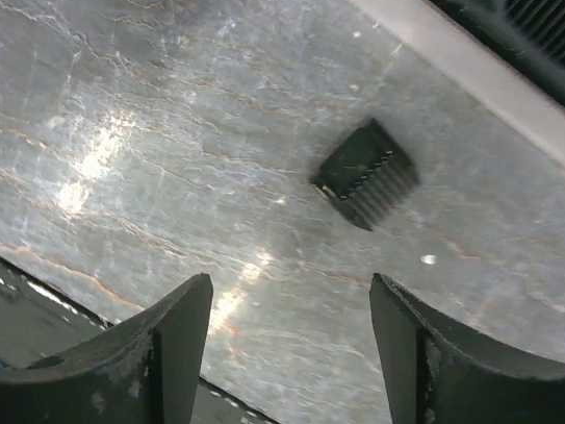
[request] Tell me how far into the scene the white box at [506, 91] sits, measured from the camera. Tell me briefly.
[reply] The distance between the lens and the white box at [506, 91] is 8.8 inches.
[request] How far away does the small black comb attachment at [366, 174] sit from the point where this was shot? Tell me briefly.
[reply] The distance between the lens and the small black comb attachment at [366, 174] is 8.9 inches.
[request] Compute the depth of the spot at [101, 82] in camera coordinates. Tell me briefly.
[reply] In camera coordinates, the spot at [101, 82] has a depth of 8.5 inches.
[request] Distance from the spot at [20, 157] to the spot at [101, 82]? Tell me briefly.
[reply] The distance separating the spot at [101, 82] and the spot at [20, 157] is roughly 2.4 inches.
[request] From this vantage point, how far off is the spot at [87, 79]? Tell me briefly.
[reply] The spot at [87, 79] lies at roughly 8.5 inches from the camera.
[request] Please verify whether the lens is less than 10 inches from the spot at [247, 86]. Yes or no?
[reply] yes
